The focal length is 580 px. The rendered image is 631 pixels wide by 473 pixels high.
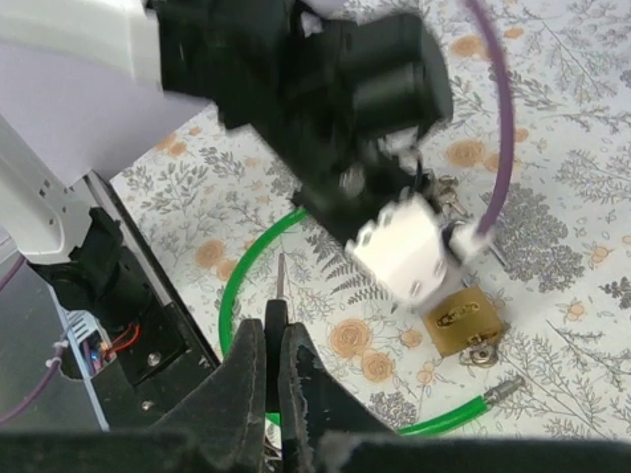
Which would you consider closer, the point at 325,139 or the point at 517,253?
the point at 325,139

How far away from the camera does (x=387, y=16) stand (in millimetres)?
333

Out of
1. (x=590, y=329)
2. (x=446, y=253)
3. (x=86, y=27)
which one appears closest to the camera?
(x=86, y=27)

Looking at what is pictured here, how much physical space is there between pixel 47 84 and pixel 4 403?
42.1cm

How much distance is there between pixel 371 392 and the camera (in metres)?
0.494

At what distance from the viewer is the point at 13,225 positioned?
490mm

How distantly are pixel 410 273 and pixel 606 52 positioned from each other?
0.422 metres

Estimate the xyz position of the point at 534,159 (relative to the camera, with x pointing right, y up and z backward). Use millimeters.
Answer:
(216, 76, -586)

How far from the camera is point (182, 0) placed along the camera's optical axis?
0.980 feet

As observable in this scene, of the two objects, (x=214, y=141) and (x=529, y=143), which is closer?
(x=529, y=143)

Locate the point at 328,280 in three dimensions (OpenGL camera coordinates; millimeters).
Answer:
(12, -45, -582)

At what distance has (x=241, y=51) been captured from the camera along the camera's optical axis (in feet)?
0.973

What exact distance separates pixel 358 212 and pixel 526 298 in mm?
195

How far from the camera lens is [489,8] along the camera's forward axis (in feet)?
2.475

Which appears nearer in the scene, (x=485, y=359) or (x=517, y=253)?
(x=485, y=359)

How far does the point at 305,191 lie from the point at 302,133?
0.060m

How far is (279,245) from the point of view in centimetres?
63.4

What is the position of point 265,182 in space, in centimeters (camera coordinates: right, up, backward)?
(-6.2, 6.6, -70.4)

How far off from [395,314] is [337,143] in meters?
0.230

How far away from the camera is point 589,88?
61.7 cm

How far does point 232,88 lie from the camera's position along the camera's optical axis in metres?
0.310

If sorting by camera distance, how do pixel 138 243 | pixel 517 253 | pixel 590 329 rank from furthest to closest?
pixel 138 243
pixel 517 253
pixel 590 329
